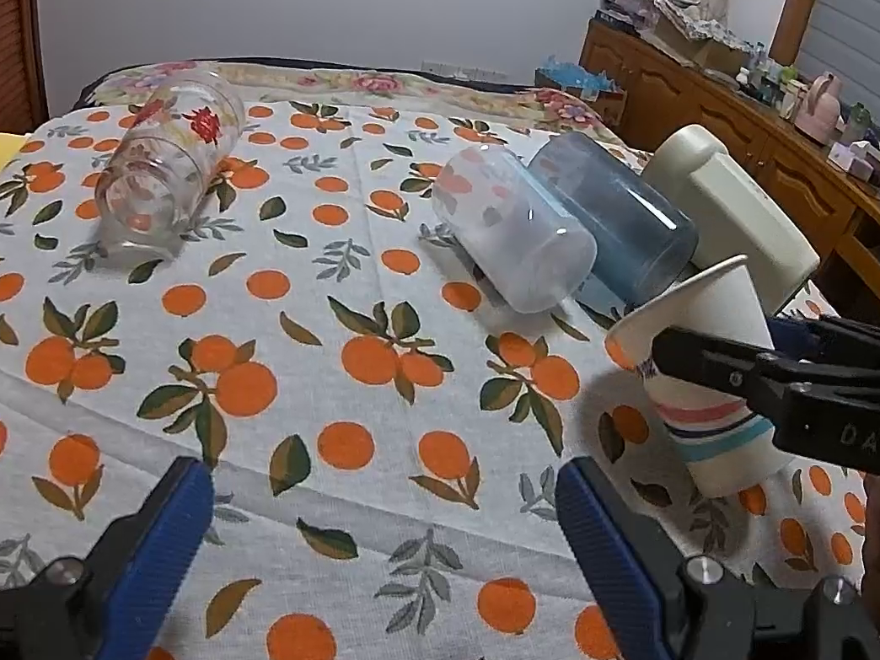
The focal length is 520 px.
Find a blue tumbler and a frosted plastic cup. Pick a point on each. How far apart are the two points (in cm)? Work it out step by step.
Blue tumbler: pixel (646, 238), depth ~ 24.5 cm
Frosted plastic cup: pixel (529, 247), depth ~ 23.1 cm
Offset across the image ~ 7.1 cm
Depth offset = 24.5 - 23.1 = 1.4 cm
Straight-line distance = sqrt(offset across the image**2 + depth offset**2) = sqrt(7.1**2 + 1.4**2) = 7.2 cm
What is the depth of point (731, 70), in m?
1.425
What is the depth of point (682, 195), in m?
0.303
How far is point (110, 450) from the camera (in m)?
0.164
